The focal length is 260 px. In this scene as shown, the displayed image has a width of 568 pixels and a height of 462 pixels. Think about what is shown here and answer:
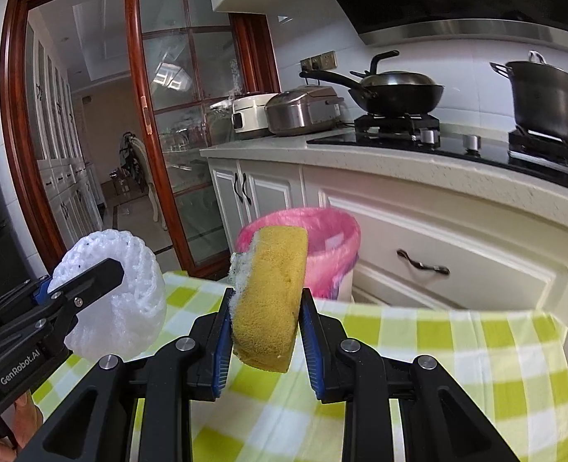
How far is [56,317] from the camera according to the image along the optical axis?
7.8 centimetres

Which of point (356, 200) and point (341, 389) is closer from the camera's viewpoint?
point (341, 389)

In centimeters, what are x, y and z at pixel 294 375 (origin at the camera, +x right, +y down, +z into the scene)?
(1.6, 18.1, 28.6)

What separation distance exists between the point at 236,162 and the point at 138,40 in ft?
3.132

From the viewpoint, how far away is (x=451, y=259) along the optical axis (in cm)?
41.0

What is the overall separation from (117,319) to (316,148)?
0.553m

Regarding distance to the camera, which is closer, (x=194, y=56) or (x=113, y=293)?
(x=113, y=293)

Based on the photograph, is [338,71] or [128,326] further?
[338,71]

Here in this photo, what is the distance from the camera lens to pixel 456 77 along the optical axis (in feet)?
2.117

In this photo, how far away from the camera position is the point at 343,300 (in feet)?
1.521

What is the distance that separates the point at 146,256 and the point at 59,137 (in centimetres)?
257.4

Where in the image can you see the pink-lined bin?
(331, 242)

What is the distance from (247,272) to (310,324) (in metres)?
0.036

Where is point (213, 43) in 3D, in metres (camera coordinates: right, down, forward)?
(-0.411, -1.167, 1.232)

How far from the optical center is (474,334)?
27.2cm

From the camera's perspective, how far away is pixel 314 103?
0.956m

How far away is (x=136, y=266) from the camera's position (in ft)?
0.469

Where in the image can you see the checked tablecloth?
(472, 353)

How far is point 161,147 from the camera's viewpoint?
4.126ft
